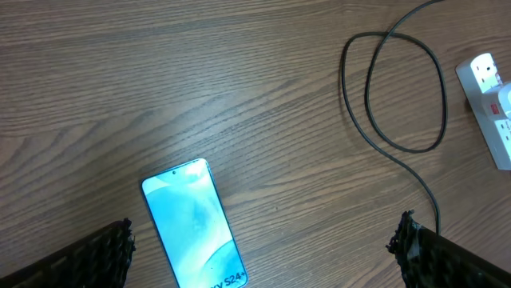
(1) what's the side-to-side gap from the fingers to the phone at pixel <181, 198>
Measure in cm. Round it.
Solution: left by 8 cm
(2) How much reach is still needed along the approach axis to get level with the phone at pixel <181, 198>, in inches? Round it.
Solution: approximately 6 in
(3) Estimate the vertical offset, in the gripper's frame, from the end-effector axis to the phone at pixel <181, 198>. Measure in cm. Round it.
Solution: down by 11 cm
